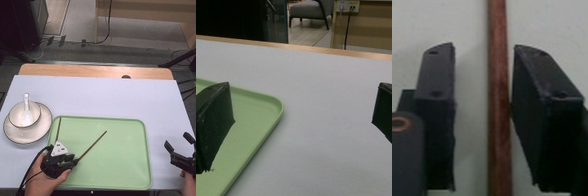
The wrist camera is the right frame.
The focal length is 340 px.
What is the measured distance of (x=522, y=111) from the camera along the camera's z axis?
0.298ft

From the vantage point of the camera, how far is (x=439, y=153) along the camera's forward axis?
77 millimetres

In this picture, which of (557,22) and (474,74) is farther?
(557,22)

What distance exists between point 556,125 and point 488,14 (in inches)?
2.51

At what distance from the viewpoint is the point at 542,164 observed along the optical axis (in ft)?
0.26

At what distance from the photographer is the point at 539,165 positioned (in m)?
0.08

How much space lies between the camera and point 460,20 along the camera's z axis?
0.12m

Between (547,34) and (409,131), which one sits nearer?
(409,131)

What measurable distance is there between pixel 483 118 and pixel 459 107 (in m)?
0.01

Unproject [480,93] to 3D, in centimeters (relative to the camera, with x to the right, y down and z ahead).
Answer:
(-0.3, -0.2, 10.8)

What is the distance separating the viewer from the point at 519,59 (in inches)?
3.67

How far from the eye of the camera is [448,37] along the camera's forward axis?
11.8cm

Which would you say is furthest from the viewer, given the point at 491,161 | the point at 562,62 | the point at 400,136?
the point at 562,62

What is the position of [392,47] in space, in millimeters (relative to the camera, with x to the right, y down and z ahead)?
(-33, -17, 111)

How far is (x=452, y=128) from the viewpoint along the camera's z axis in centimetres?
8.2

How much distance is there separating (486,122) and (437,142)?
31mm

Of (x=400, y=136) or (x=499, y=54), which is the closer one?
(x=400, y=136)

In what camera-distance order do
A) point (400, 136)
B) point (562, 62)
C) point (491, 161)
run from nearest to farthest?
point (400, 136)
point (491, 161)
point (562, 62)

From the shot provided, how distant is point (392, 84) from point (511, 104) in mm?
39

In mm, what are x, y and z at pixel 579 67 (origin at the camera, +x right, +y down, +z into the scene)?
(34, -12, 132)

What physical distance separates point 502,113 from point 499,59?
0.02 meters

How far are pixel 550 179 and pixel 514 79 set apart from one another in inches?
1.16

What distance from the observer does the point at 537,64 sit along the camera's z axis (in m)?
0.09
